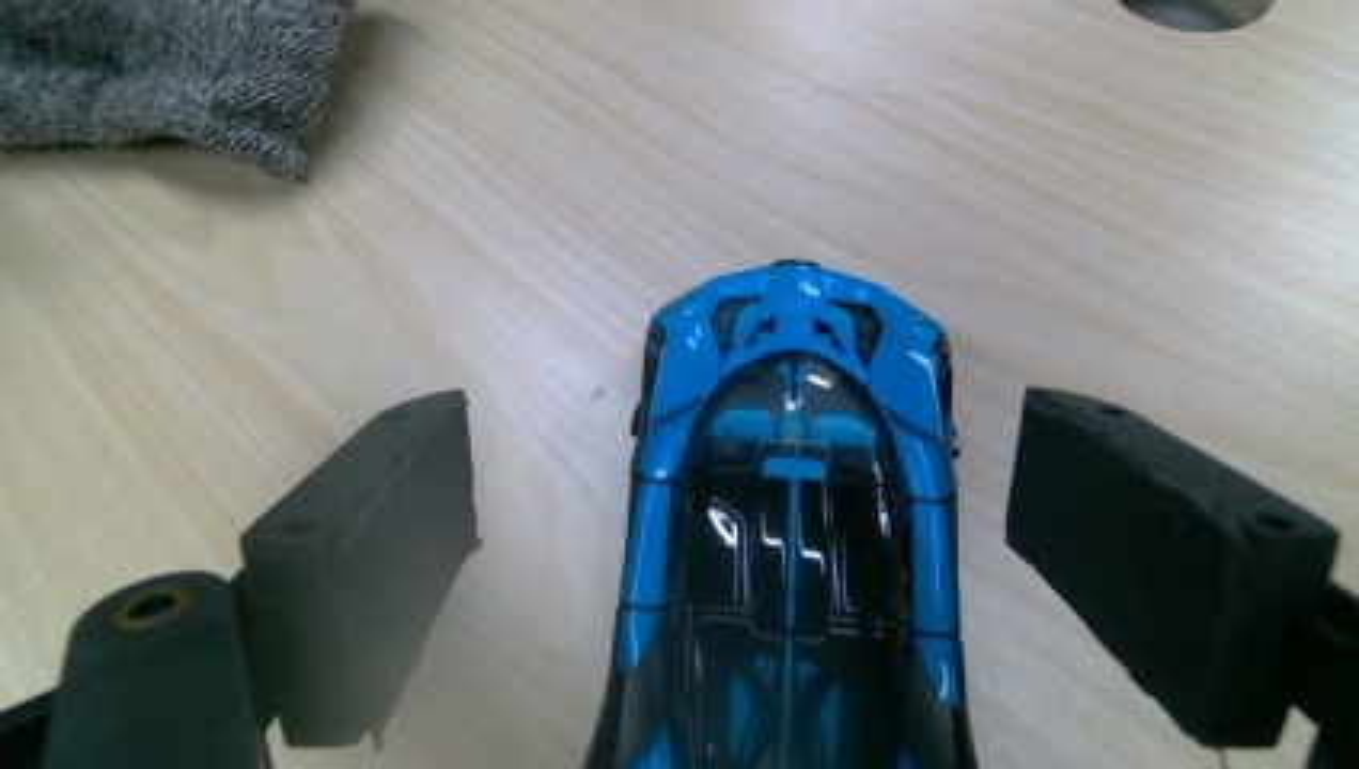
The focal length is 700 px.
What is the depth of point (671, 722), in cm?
11.5
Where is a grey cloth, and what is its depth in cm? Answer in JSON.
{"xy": [126, 72], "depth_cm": 22.0}
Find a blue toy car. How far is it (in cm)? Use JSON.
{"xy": [790, 648], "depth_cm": 11.6}
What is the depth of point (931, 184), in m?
0.199
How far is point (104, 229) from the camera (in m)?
0.224
